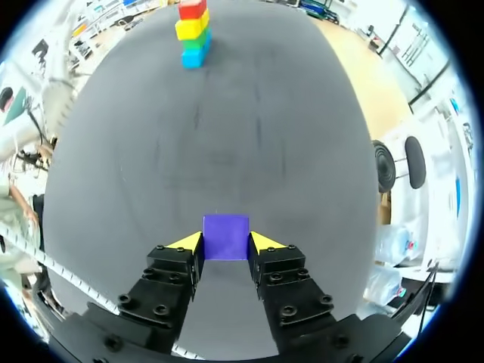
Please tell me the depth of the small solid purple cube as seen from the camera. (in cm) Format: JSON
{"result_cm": 9.7}
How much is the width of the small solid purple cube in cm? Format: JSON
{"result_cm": 2.8}
